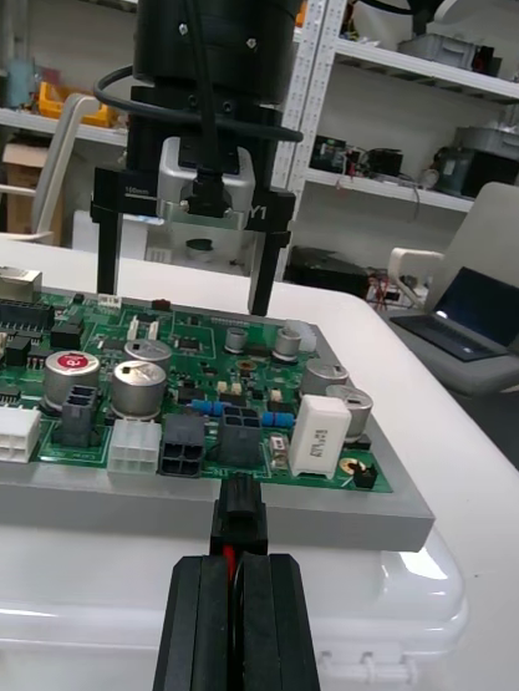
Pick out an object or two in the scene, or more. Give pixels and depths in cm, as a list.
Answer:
- plug (240, 529): 11.4 cm

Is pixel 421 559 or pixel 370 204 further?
pixel 370 204

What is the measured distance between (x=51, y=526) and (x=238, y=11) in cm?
24.7

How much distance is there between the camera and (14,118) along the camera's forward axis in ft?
7.166

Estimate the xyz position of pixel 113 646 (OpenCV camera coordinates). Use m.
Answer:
(-0.047, 0.098, 0.155)

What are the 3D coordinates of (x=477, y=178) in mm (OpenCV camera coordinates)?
(1158, -889, 2616)

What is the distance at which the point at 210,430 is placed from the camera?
0.571 ft

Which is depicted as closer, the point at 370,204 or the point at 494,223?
the point at 494,223

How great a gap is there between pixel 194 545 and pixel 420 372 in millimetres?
555

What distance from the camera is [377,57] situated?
2334 millimetres

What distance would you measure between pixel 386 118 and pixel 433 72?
435 millimetres

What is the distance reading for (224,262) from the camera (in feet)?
9.466

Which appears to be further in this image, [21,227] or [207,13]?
[21,227]

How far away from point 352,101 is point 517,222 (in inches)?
60.26

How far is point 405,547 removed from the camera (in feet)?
0.500

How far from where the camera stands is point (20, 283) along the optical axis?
0.240 m

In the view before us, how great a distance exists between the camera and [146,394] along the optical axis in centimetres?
16.4

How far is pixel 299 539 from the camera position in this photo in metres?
0.147
